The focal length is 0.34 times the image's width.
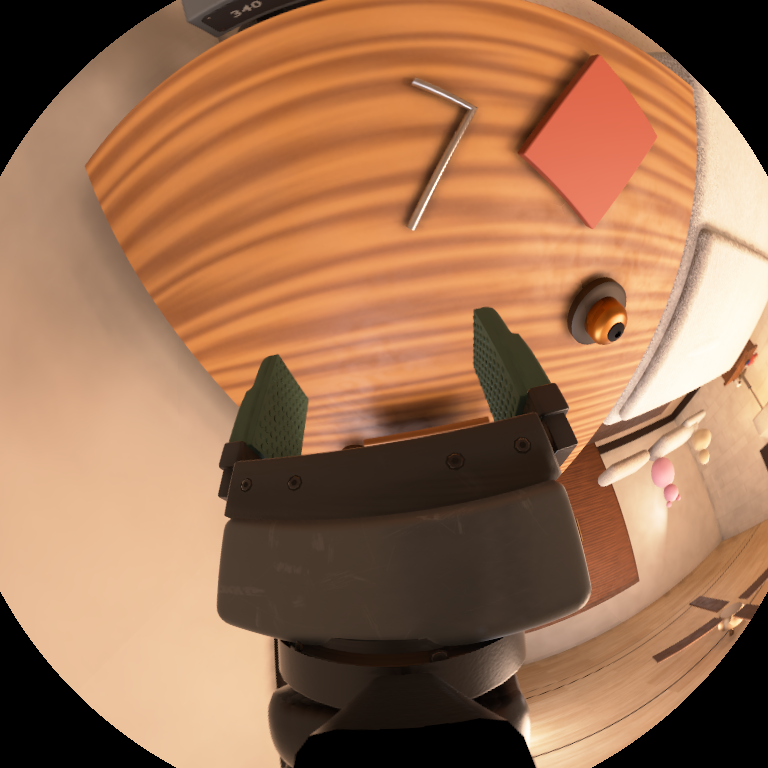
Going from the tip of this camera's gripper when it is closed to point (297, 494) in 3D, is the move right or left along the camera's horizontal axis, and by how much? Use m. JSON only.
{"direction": "left", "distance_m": 0.021}

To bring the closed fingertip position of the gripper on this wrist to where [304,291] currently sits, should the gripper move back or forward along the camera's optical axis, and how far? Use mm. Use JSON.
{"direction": "forward", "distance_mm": 84}

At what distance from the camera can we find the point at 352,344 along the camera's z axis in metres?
0.26

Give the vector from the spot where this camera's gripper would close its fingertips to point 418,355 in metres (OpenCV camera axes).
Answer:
(0.039, -0.018, 0.148)

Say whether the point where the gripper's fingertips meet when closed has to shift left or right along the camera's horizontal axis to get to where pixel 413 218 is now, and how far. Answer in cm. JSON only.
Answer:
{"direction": "right", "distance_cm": 2.4}

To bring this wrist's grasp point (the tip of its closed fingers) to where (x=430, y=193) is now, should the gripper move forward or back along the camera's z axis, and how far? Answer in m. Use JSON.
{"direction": "forward", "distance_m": 0.021}

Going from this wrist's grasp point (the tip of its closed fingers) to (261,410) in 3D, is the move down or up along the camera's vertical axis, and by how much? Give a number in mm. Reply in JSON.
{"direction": "down", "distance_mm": 23}

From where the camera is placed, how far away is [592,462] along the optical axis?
231.4 cm

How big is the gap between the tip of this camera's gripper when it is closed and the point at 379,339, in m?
0.13

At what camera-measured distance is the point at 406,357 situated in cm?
28.0

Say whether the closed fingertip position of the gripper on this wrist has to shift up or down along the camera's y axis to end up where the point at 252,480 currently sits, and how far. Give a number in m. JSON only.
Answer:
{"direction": "down", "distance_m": 0.042}

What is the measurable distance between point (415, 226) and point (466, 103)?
0.351 feet

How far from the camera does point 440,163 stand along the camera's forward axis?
0.14 m

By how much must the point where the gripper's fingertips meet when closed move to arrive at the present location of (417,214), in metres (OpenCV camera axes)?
(0.026, -0.111, 0.033)

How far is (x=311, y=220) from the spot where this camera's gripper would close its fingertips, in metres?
0.13

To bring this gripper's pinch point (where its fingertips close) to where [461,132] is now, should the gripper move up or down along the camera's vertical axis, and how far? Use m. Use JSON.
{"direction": "up", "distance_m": 0.158}

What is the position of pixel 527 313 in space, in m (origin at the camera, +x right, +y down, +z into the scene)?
(0.150, -0.074, 0.240)

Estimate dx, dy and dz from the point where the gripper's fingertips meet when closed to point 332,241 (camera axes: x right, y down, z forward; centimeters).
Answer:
(-3.9, -9.9, 5.2)
